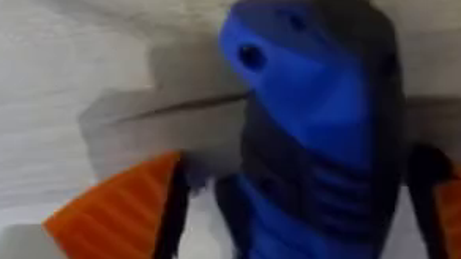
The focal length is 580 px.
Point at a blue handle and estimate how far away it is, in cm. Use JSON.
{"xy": [307, 201], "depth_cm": 15.9}
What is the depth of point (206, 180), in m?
0.20
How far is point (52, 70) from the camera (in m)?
0.17
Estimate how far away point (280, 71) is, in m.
0.17
